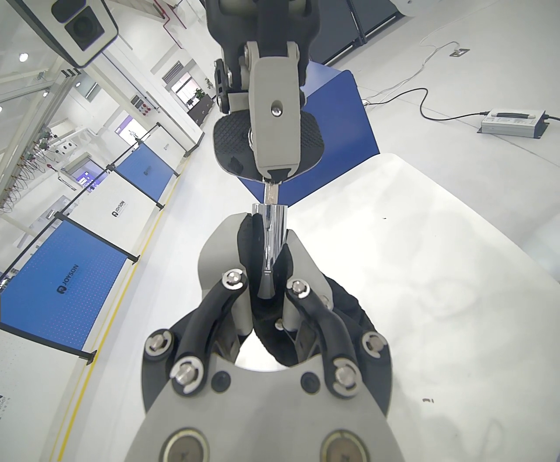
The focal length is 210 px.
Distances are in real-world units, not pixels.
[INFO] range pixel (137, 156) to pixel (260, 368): 525.5 centimeters
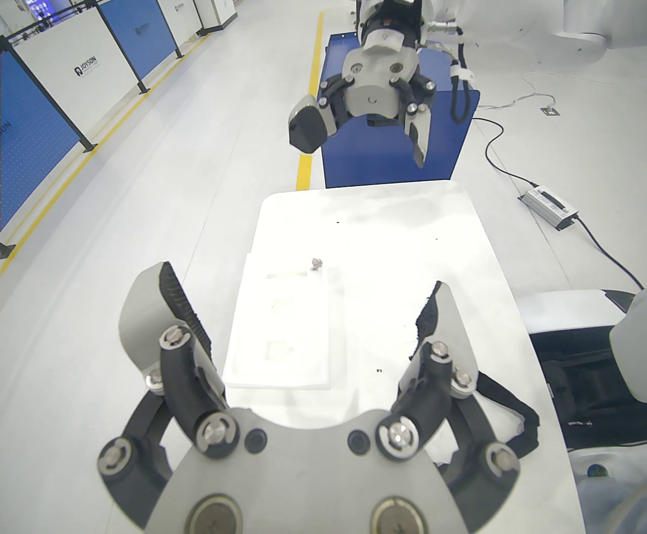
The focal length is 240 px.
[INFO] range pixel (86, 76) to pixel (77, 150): 88.9 centimeters
